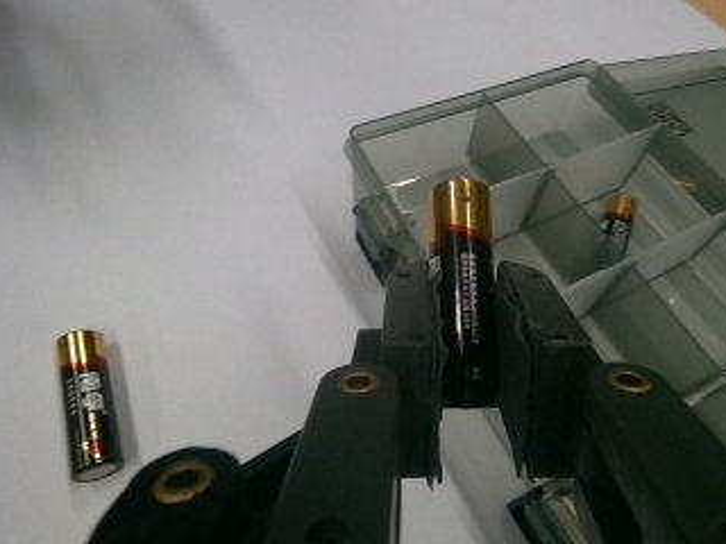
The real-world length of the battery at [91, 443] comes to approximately 5.0 cm.
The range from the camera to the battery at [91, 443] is 15.3 cm.
